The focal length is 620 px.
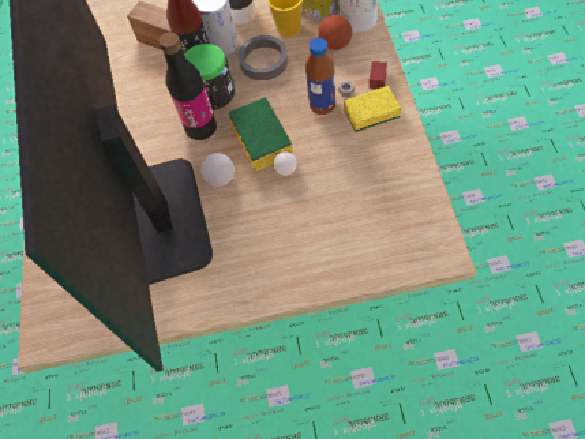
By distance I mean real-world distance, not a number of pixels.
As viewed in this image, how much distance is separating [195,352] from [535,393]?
0.991 meters

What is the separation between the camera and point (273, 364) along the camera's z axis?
187.4cm

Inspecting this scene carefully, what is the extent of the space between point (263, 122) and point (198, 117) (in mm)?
114

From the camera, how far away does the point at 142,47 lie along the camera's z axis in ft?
4.106

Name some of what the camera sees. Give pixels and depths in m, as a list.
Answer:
- can [217,19]: 1.130 m
- sponge [371,108]: 1.099 m
- monitor [86,145]: 0.727 m

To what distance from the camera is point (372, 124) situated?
110.9cm

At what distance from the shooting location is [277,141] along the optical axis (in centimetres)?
106.8

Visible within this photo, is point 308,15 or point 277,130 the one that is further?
point 308,15

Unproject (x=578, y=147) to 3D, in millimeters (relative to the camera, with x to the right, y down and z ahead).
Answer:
(991, -248, 2116)

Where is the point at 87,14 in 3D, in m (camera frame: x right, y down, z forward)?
(-0.323, -0.324, 0.971)

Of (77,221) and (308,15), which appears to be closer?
(77,221)

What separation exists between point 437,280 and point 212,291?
35.4cm

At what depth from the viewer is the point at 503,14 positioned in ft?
7.951

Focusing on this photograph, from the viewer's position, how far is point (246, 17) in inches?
48.97

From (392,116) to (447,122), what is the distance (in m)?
1.182

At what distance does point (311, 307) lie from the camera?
97.2 centimetres

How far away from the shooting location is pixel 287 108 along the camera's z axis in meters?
1.149
